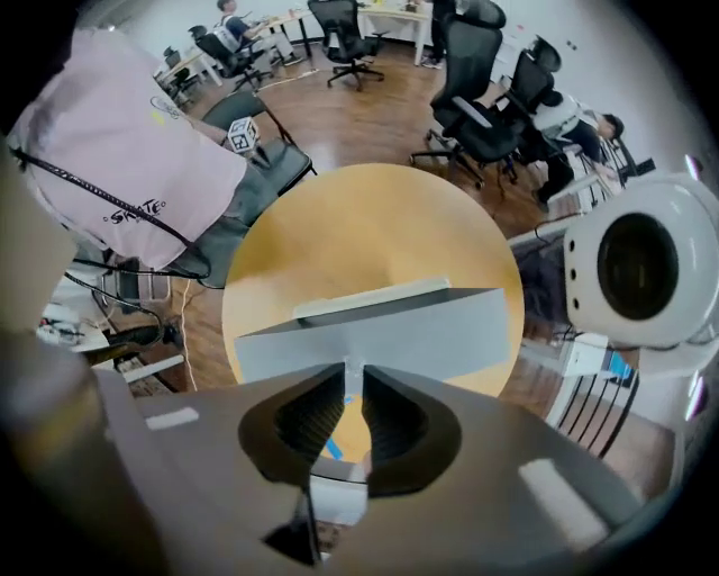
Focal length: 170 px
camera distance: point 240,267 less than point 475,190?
yes
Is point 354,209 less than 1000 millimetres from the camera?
yes
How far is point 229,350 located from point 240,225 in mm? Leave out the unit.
390
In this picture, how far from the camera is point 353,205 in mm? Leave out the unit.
479
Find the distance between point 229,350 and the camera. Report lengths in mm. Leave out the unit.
443
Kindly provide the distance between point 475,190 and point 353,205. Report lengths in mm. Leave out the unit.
1412
